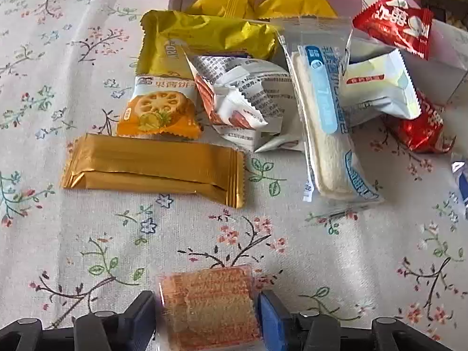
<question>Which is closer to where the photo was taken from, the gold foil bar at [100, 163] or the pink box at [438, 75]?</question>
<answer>the gold foil bar</answer>
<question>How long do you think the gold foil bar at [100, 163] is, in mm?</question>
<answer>106 mm</answer>
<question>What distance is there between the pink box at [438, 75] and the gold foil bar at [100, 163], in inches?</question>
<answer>10.6 in</answer>
